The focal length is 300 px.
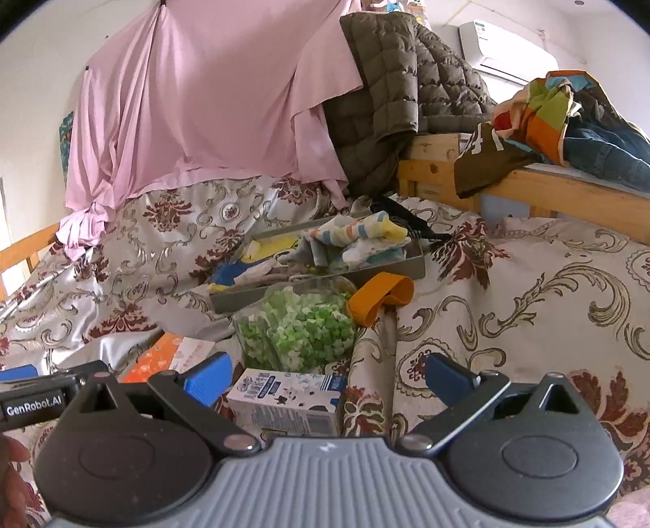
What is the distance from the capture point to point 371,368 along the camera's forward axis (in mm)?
288

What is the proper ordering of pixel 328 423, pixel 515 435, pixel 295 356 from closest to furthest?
1. pixel 515 435
2. pixel 328 423
3. pixel 295 356

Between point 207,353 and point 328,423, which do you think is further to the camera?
point 207,353

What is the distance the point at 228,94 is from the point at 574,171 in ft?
3.814

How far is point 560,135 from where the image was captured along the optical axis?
0.320 m

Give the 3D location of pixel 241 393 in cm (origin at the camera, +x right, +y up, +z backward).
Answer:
(-8.8, -11.1, -28.0)

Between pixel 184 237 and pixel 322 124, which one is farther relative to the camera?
pixel 322 124

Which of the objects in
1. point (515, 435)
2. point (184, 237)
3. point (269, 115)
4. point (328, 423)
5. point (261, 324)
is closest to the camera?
point (515, 435)

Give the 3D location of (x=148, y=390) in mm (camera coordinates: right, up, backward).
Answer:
(-54, -32, -75)

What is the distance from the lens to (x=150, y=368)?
0.290 meters

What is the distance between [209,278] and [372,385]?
1.602ft

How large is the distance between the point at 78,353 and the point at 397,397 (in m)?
0.430

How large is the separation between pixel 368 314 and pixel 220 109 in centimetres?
106.2

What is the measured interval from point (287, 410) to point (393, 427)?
95 millimetres

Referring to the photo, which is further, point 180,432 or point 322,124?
point 322,124

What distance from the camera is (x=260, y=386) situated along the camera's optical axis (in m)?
0.288

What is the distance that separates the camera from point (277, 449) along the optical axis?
0.178 ft

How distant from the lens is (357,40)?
70.4 cm

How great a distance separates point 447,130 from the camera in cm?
71.6

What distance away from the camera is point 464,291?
0.325 metres

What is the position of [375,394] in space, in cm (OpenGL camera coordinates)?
(4.2, -10.2, -26.1)

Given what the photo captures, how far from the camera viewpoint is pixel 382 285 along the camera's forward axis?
1.261ft

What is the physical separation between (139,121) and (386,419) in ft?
4.229
